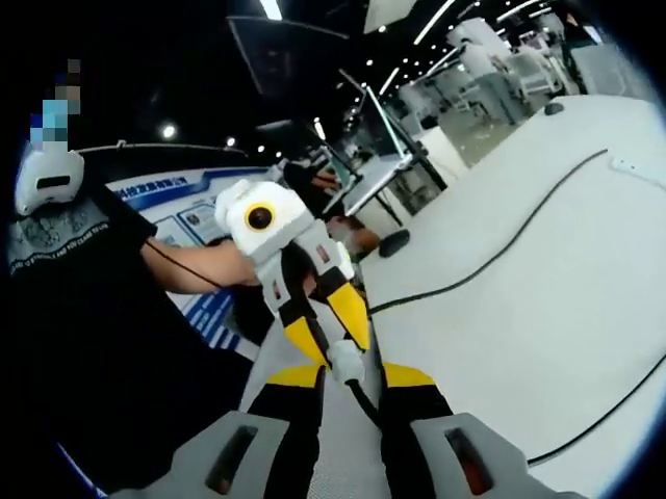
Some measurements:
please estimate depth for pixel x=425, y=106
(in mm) Around 4060 mm
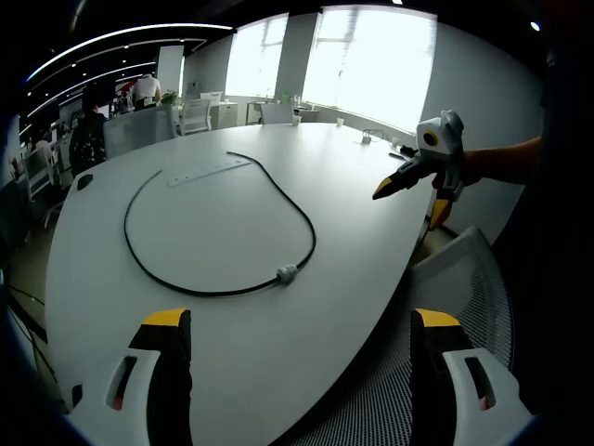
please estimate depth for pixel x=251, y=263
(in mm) Around 315 mm
